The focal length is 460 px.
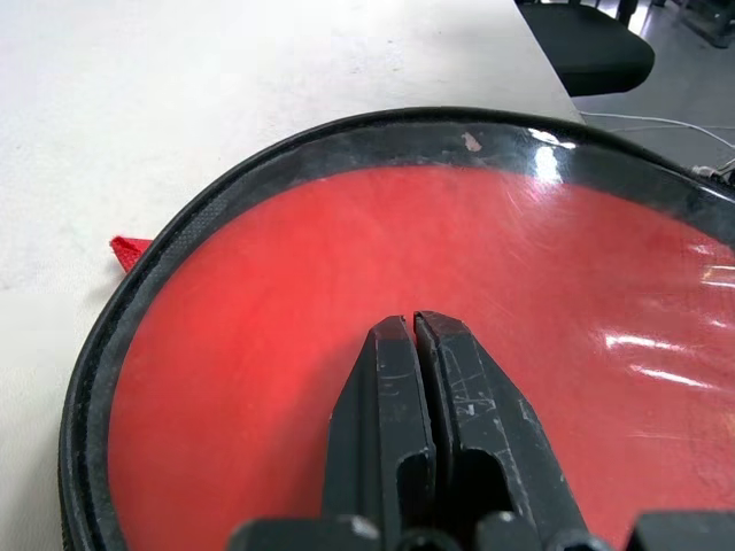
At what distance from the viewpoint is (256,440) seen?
0.096m

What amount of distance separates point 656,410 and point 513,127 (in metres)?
0.102

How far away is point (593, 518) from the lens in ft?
0.294

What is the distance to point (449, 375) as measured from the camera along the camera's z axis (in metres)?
0.071

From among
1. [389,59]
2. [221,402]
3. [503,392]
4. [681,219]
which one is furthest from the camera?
[389,59]

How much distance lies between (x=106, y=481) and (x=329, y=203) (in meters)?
0.092

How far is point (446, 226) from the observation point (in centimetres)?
13.8

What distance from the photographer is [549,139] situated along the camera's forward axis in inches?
6.09

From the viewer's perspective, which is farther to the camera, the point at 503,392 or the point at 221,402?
the point at 221,402

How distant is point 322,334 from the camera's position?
112 mm

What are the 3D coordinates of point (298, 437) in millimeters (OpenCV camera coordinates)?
(-15, 34, 96)

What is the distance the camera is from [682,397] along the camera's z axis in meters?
0.106

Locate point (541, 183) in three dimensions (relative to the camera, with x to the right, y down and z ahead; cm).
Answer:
(5.9, -3.3, 15.1)

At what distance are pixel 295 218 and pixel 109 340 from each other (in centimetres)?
6.0

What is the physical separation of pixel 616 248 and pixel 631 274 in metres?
0.010

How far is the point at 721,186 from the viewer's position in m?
0.140

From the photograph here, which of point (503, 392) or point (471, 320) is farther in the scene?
point (471, 320)

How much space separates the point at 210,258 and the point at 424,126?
0.088m

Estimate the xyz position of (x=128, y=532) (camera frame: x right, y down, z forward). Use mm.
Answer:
(-44, 46, 81)

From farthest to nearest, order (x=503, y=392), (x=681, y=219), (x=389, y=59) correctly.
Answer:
(x=389, y=59) > (x=681, y=219) > (x=503, y=392)

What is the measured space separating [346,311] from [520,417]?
0.059 metres

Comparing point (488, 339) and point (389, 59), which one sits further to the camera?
point (389, 59)

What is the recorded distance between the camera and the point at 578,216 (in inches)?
5.65
